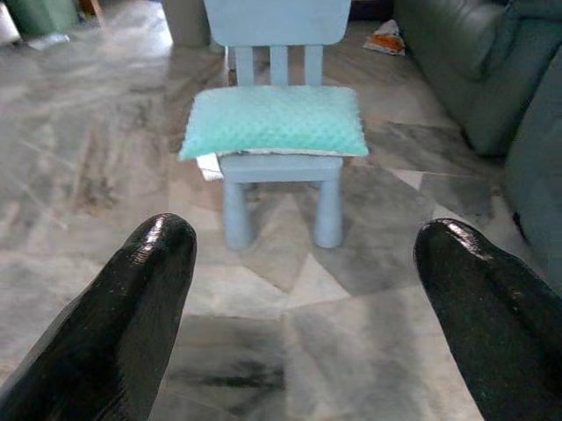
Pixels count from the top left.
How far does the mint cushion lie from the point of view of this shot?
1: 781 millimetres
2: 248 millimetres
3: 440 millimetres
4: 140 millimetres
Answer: 1
